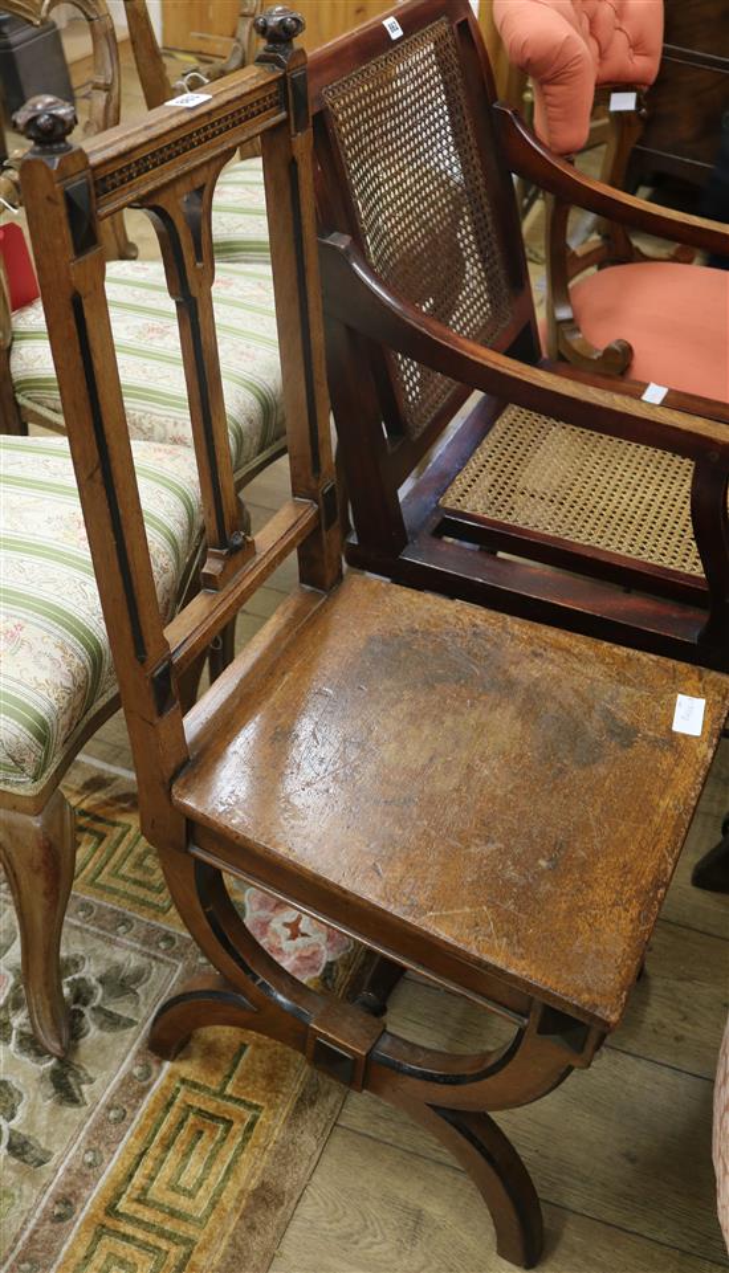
Looking at the geometric marquetry band at x=190, y=141 and the upholstered seat cushion at x=165, y=356, the one further back is the upholstered seat cushion.
The direct distance between the geometric marquetry band at x=190, y=141 and the upholstered seat cushion at x=165, y=356 works out to 90 centimeters.
